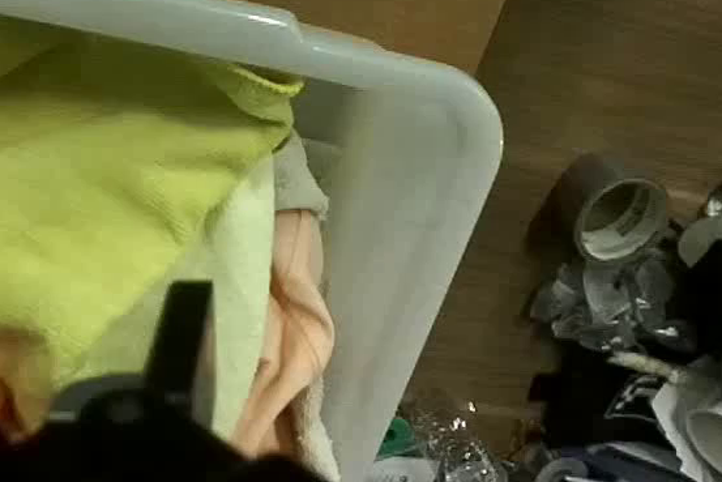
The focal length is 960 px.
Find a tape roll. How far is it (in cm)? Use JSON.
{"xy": [611, 203], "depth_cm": 84.0}
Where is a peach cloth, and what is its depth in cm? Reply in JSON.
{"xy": [286, 370], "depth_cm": 40.7}
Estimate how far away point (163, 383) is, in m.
0.125
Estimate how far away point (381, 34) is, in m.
0.439
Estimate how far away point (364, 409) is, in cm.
42.8
